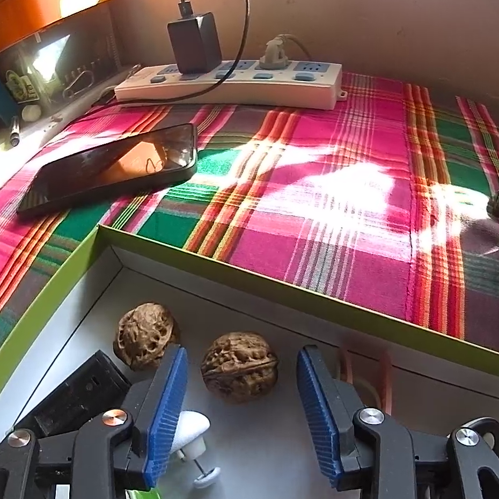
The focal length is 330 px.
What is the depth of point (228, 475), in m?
0.11
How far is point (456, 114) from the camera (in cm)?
25.9
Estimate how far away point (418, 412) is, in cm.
11.4
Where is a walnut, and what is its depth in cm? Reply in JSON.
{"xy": [240, 365], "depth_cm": 11.7}
